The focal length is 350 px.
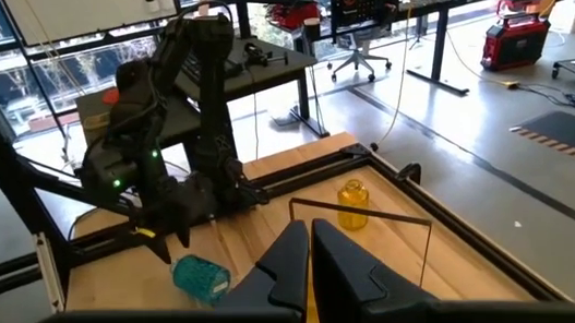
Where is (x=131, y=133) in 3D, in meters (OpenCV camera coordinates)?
(-0.232, -0.041, 0.517)

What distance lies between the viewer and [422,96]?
3.214 m

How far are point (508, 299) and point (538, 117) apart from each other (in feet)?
8.805

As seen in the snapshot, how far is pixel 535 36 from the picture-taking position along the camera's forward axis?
3.395 meters

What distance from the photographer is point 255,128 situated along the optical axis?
9.807 feet

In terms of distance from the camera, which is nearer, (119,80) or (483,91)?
(119,80)

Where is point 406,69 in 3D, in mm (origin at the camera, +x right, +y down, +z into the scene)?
(1221, -948, 3726)

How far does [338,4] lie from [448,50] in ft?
7.551

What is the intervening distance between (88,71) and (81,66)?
0.228 feet

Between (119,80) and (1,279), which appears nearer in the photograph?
(1,279)

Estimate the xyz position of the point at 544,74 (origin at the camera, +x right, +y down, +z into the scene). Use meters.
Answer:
(2.330, -0.784, 3.300)

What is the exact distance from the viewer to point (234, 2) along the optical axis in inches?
51.60

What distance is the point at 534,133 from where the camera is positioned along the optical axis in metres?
2.528

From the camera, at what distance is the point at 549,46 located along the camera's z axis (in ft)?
12.682

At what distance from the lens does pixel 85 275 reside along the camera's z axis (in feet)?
2.264

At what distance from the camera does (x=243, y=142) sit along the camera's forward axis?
2.844 meters

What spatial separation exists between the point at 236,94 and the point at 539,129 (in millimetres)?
2428

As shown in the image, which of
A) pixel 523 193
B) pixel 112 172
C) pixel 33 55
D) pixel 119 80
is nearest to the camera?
pixel 112 172

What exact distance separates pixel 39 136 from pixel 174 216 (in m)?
3.390

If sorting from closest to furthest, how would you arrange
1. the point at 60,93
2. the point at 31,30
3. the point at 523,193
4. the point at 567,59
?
1. the point at 523,193
2. the point at 31,30
3. the point at 60,93
4. the point at 567,59

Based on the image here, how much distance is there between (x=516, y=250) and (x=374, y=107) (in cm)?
174.2

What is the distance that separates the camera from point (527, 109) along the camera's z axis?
2.817m

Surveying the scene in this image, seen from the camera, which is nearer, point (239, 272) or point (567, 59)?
point (239, 272)
